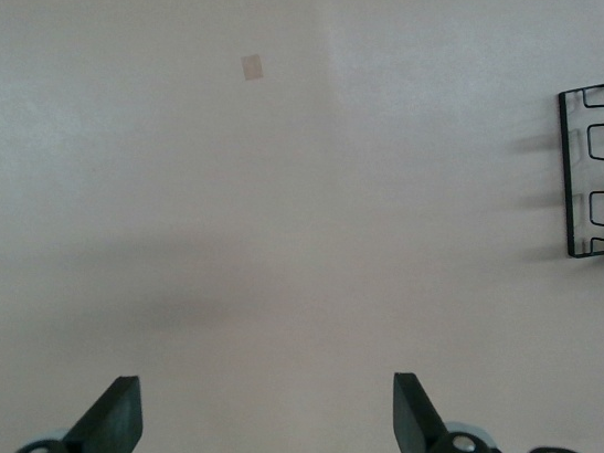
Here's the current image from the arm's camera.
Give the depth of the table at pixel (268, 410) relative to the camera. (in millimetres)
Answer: 633 mm.
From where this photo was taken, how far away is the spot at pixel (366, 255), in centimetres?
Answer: 59.5 cm.
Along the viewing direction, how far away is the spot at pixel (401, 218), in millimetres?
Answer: 587 mm.
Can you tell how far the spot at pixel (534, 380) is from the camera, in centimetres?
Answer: 63.0 cm.
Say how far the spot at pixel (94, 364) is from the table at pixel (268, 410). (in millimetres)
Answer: 263 mm.
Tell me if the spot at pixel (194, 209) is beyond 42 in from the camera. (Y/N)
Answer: N.
